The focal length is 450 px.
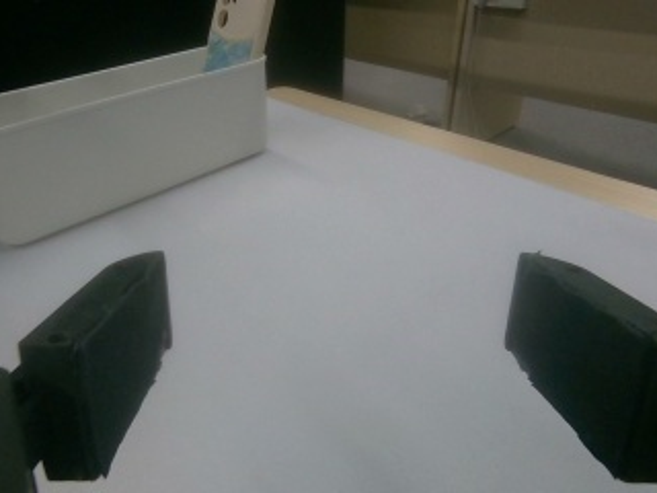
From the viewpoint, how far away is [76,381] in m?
0.062

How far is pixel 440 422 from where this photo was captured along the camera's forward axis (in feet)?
0.712

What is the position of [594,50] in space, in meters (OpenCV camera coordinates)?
(0.815, -0.604, 1.421)

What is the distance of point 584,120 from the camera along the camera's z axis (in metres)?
2.302

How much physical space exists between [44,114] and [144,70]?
10.3 centimetres

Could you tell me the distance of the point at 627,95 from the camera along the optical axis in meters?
1.427

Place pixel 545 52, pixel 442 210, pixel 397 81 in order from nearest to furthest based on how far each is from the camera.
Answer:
1. pixel 442 210
2. pixel 545 52
3. pixel 397 81

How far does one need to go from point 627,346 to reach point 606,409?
0.037 feet

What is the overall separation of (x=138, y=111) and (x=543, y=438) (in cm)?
34.8

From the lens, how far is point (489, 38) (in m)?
1.602

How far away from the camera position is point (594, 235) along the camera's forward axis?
33.9 centimetres

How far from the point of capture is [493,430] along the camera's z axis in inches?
8.42

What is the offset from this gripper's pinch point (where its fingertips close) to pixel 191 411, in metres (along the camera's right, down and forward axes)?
(-0.070, 0.077, 0.108)

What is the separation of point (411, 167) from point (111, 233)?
0.277 metres

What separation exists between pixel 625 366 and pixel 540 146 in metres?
2.254

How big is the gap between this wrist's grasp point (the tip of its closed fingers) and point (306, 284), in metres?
0.188

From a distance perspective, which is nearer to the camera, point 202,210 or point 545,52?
point 202,210

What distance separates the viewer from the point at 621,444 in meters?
0.067

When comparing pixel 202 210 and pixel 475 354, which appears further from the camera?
pixel 202 210

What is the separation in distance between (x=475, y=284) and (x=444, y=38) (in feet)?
5.478

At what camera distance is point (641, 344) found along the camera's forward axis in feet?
0.205

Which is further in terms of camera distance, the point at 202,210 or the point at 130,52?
the point at 130,52

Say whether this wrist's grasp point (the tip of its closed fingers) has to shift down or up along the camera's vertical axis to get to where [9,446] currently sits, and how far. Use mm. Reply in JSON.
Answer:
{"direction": "down", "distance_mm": 16}

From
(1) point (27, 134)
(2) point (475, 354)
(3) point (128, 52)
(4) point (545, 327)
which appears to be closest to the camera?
(4) point (545, 327)

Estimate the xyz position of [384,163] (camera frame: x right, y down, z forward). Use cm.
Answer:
(5.4, -8.2, 44.2)

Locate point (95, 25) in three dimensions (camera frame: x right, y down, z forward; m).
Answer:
(-0.481, -0.456, 0.884)

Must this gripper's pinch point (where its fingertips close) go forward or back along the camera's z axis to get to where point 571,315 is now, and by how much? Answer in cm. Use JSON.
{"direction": "back", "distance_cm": 3.7}
